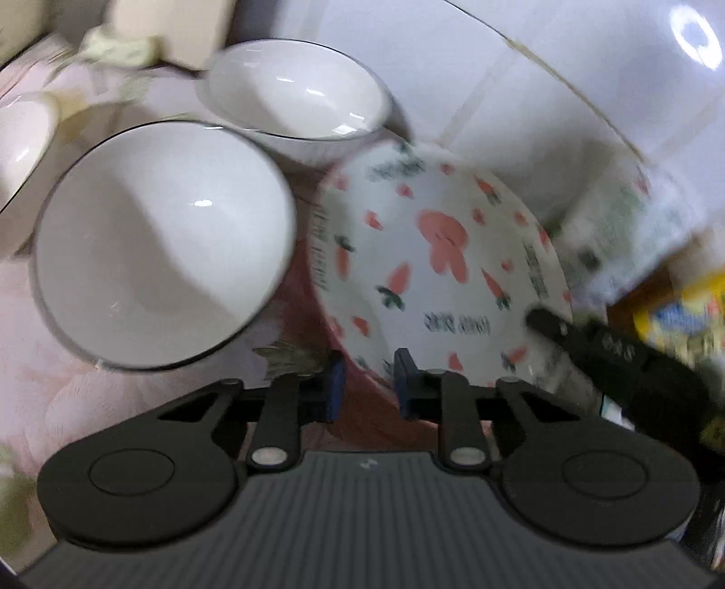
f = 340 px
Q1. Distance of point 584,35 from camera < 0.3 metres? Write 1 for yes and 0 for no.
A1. 1

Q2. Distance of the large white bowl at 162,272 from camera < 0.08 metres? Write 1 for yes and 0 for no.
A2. 0

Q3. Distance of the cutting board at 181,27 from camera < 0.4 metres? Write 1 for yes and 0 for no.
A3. 1

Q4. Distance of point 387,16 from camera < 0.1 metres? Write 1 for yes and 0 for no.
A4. 0

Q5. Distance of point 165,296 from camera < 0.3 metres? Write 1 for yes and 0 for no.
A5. 1

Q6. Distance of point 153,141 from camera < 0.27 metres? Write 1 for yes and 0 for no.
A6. 1

